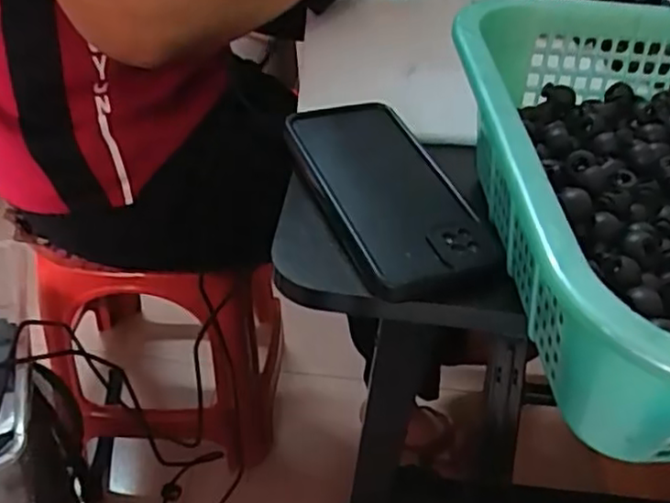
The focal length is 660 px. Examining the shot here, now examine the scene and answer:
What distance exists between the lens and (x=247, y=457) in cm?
106.7

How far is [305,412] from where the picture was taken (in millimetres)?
1254

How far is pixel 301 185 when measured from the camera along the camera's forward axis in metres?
0.415

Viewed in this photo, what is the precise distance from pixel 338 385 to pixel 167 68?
0.736m

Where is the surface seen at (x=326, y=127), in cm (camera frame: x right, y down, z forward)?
(-0.5, -8.1, 44.2)

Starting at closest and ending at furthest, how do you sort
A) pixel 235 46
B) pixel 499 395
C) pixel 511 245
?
1. pixel 511 245
2. pixel 499 395
3. pixel 235 46

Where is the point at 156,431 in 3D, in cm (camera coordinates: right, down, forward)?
(-27.4, 27.9, 102.8)

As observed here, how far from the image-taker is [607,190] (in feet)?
1.107

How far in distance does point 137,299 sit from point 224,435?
0.445 meters

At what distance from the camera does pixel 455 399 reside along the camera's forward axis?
1214mm

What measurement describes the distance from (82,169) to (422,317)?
1.552 ft

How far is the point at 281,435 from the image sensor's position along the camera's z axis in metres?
1.253

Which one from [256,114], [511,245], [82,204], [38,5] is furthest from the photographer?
[256,114]

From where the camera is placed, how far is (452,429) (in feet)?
3.793

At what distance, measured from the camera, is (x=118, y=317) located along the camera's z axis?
134.2 cm

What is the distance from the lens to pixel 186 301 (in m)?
0.889

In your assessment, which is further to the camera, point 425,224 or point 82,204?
point 82,204

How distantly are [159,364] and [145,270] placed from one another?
47.1 centimetres

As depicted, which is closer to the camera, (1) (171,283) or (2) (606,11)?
(2) (606,11)

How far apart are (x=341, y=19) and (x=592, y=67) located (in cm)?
28.3

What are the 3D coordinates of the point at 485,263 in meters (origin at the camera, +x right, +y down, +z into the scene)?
(0.081, 0.006, 0.353)

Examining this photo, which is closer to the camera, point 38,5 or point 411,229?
point 411,229

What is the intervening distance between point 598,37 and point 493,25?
7.5 cm
